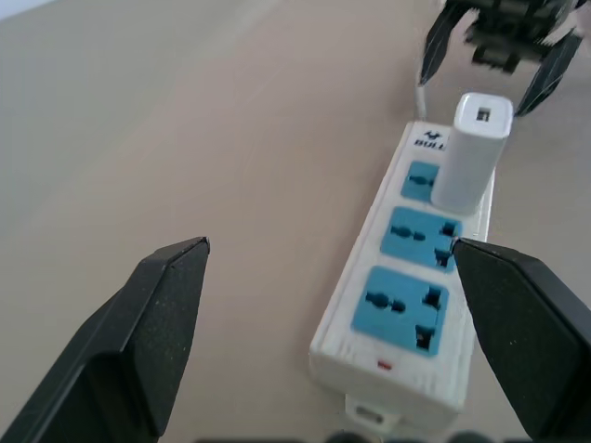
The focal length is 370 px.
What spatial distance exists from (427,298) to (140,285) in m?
0.124

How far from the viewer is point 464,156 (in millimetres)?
165

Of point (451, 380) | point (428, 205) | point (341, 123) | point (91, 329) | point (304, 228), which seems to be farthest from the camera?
point (341, 123)

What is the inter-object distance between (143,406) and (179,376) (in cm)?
1.5

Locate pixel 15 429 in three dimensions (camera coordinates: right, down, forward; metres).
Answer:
(-0.037, 0.028, 0.048)

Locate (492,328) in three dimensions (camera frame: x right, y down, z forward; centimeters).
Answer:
(4.5, 2.4, 8.3)

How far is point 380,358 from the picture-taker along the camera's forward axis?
0.138 metres

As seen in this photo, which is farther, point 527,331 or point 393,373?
point 393,373

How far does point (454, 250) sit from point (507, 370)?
35 mm

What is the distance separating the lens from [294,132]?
1.013 feet

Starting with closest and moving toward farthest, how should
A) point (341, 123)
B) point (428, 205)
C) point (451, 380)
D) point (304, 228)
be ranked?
point (451, 380) < point (428, 205) < point (304, 228) < point (341, 123)

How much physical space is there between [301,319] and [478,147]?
11.7cm

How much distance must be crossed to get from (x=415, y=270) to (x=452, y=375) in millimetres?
46

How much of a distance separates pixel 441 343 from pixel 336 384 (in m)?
0.047

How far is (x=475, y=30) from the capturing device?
0.917ft

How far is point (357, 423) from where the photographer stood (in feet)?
0.514

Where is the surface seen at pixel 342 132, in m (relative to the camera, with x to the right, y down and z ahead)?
(0.039, -0.074, 0.304)

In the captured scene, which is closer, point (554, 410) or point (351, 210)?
point (554, 410)

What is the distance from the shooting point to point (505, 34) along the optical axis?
0.271 metres

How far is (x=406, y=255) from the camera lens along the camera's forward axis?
0.168m

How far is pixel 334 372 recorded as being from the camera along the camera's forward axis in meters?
0.149

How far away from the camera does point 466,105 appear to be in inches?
6.71
